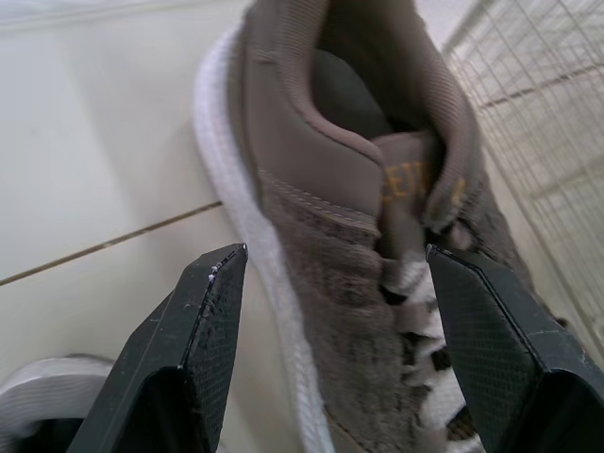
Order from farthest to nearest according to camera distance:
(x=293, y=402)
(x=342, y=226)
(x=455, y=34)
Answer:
(x=455, y=34) > (x=293, y=402) > (x=342, y=226)

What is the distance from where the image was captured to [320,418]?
149 millimetres

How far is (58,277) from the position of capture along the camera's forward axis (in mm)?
157

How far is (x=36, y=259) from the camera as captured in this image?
0.158 m

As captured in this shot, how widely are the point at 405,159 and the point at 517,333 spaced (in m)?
0.060

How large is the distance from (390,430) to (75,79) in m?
0.215

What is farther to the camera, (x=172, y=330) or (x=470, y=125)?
(x=470, y=125)

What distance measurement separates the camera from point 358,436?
0.125m

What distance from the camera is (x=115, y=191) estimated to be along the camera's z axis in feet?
0.577

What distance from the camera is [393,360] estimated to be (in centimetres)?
10.9

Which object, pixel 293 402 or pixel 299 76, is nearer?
pixel 299 76

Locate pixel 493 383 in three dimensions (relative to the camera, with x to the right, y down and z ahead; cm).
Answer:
(3.5, 2.9, 6.9)

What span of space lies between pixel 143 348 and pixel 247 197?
118 millimetres

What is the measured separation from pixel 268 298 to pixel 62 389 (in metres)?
0.085

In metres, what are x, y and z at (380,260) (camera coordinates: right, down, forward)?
(0.022, 0.010, 0.105)

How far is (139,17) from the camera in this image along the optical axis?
211 millimetres

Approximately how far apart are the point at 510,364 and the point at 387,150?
6.4 cm

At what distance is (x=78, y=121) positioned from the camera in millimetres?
183

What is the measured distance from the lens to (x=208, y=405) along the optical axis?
67mm

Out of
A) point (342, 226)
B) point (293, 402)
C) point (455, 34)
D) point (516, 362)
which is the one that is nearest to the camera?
point (516, 362)

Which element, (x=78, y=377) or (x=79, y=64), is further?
(x=79, y=64)

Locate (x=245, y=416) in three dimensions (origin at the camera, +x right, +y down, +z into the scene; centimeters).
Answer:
(-2.4, 7.7, 15.0)
